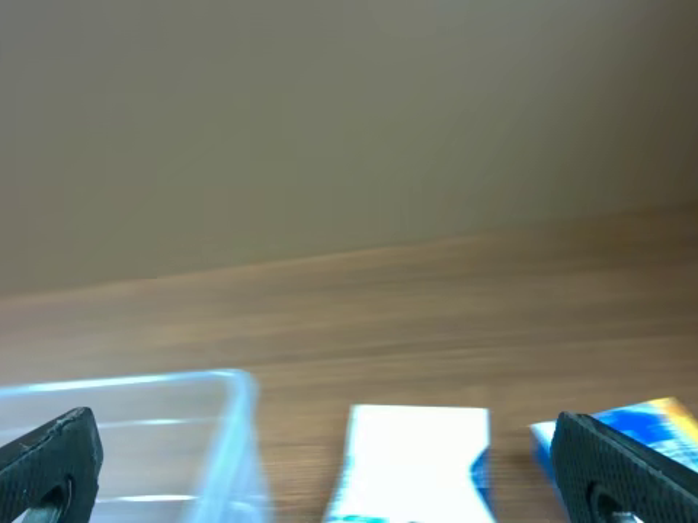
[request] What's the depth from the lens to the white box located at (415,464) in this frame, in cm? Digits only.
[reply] 27.0
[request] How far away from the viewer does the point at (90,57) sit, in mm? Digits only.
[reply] 540
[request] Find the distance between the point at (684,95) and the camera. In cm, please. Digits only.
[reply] 54.2
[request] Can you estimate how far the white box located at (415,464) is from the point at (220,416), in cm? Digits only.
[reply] 18.8
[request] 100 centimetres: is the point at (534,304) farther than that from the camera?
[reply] Nope
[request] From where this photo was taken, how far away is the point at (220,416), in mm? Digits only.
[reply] 389
